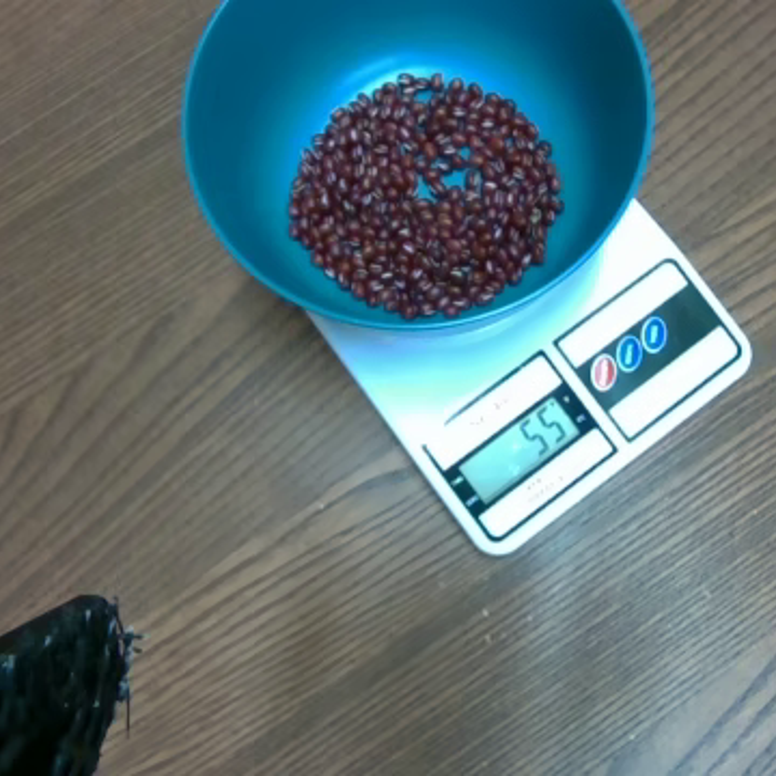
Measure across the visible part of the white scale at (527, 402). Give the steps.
Actual size ≈ 15.2 cm
Edge pixels: (401, 442), (672, 242)
Size in the image = √((672 - 401)² + (442 - 242)²) = 337 px
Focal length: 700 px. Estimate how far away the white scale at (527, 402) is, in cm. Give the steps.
Depth = focal length × actual size / size in the image = 700 × 15.2 / 337 = 31.6 cm
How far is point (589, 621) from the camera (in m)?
0.307
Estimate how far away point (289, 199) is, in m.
0.302
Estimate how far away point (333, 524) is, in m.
0.319
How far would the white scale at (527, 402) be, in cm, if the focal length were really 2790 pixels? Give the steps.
Depth = focal length × actual size / size in the image = 2790 × 15.2 / 337 = 125.8 cm
